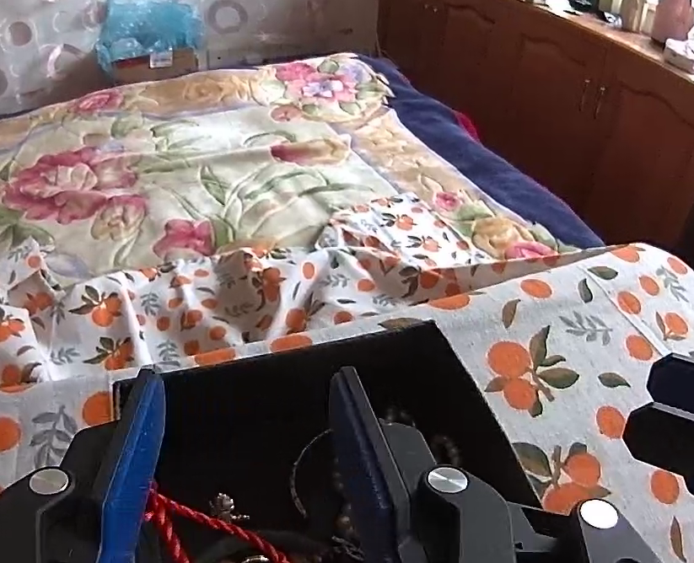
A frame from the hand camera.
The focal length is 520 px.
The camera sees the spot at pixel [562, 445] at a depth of 23 cm.
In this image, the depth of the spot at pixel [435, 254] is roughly 77 cm.
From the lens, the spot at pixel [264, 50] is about 187 cm away.
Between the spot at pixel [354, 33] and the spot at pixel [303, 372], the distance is 210 cm.
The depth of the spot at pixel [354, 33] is 200 cm.
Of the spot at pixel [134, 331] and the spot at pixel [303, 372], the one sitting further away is the spot at pixel [134, 331].
